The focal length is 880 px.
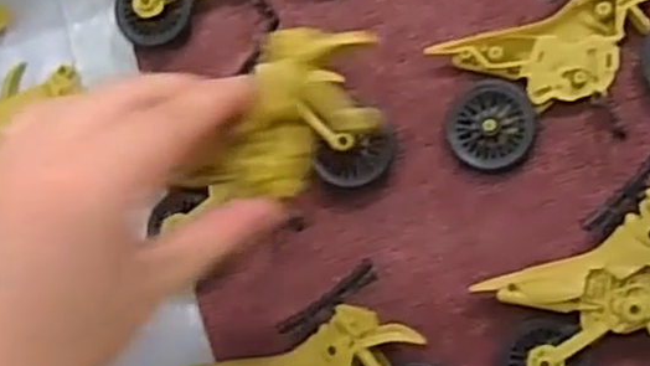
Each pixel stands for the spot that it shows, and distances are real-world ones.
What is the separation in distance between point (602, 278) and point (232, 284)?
161 millimetres

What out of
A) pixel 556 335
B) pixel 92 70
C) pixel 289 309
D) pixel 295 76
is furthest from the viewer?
pixel 92 70

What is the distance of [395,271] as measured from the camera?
376 mm

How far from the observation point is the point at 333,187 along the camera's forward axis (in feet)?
1.276

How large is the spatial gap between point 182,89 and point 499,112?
143mm

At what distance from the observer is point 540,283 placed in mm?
347

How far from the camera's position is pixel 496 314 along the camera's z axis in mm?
362

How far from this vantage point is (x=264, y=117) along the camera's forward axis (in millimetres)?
297

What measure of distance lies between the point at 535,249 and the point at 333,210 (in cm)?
8.9

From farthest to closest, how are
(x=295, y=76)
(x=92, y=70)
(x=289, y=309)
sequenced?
(x=92, y=70)
(x=289, y=309)
(x=295, y=76)

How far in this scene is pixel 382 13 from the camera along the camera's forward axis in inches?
15.55

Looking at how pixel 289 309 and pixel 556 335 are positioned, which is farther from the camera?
pixel 289 309

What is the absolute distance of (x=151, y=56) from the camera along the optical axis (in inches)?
16.67

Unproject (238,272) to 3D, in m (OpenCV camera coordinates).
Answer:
(-0.038, 0.040, 0.398)

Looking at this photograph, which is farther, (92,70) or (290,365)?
(92,70)

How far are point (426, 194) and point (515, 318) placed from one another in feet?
0.214

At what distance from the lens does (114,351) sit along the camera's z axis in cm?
27.4

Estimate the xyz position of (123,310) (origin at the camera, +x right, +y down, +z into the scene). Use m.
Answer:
(-0.061, 0.039, 0.272)

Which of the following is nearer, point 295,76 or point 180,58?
point 295,76

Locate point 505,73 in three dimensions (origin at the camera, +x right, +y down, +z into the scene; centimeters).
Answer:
(7.7, -4.7, 37.3)

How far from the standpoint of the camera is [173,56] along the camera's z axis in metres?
0.423

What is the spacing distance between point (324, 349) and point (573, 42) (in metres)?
0.165

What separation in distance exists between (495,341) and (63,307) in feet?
0.589
